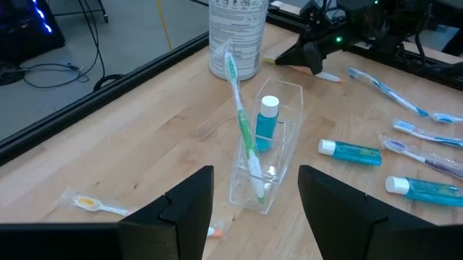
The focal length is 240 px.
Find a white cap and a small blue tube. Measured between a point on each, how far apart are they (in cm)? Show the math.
White cap: at (398, 184), depth ~ 32.2 cm
Small blue tube: at (432, 192), depth ~ 31.8 cm
Difference across the image ~ 4.6 cm
Depth difference = 32.2 - 31.8 = 0.4 cm
Straight-line distance = sqrt(difference across the image**2 + depth difference**2) = sqrt(4.6**2 + 0.4**2) = 4.6 cm
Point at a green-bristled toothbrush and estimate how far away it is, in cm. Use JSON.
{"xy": [230, 62], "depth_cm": 25.6}
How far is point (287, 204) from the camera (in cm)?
31.1
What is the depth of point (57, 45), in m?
2.063
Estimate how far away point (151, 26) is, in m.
2.437
